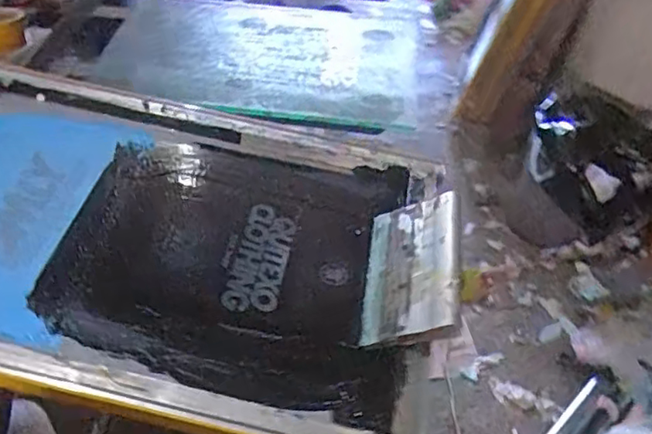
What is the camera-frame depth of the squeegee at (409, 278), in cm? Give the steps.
Edge pixels: (413, 203), (410, 344)
True size across the view ≈ 17.9 cm
Size in pixels = √((413 - 410)² + (344 - 203)²) = 141 px
Focal length ≈ 600 px
Distance from the camera = focal length × true size / size in pixels = 600 × 17.9 / 141 = 76.2 cm
